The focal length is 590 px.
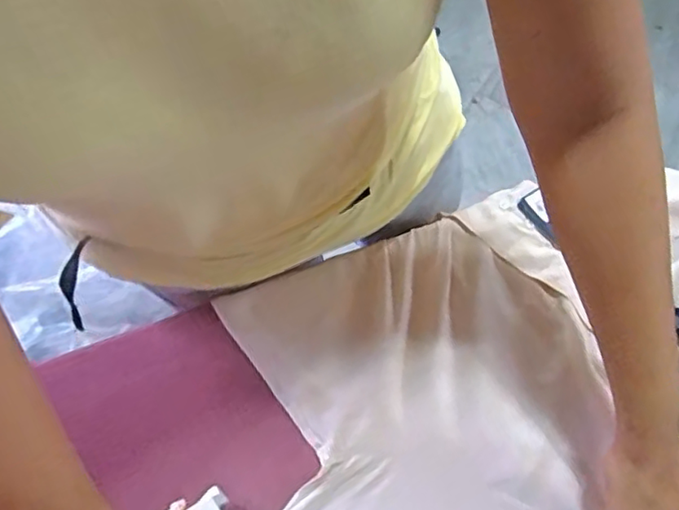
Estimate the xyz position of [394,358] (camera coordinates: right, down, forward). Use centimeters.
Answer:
(5.2, 8.7, 52.2)

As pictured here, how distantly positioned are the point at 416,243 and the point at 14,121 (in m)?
0.37

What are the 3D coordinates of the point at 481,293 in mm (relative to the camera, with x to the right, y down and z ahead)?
(130, 34, 522)

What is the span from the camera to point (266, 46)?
0.804 ft

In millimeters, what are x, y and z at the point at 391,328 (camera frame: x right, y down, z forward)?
(51, 63, 534)

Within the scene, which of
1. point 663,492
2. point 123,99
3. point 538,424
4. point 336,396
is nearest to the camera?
point 123,99

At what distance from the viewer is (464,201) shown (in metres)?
0.64

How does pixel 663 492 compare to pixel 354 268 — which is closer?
pixel 663 492

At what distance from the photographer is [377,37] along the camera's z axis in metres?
0.26

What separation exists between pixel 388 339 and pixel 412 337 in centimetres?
2.2

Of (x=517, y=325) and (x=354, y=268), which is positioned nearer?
(x=517, y=325)

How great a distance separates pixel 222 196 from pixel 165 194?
1.36 inches

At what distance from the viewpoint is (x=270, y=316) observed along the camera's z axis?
572mm

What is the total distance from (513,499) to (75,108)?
0.40m

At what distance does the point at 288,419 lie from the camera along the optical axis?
53.3 cm

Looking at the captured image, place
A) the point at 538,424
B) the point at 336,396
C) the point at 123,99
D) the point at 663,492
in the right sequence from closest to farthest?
the point at 123,99 → the point at 663,492 → the point at 538,424 → the point at 336,396

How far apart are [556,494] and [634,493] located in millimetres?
82

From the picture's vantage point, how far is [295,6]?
0.759 feet

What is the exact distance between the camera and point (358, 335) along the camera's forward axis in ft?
1.78

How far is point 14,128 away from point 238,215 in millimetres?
165

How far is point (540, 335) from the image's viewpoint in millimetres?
500

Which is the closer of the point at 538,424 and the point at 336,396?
the point at 538,424

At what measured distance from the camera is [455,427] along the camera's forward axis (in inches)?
19.25
